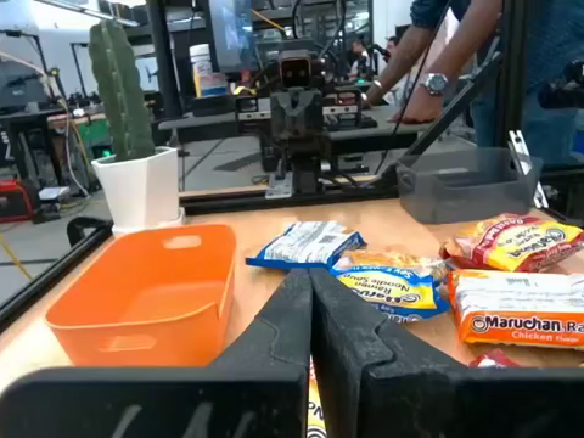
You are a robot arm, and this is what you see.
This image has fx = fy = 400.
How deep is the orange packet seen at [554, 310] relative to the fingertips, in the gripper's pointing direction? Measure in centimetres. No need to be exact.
17 cm
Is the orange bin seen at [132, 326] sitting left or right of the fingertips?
left
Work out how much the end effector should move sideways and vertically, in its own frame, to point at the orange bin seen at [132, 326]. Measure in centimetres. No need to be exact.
left 12 cm, down 12 cm
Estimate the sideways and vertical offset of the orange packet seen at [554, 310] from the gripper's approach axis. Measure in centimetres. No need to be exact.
right 21 cm, down 12 cm
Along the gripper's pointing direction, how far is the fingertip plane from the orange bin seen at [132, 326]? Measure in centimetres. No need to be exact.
15 cm
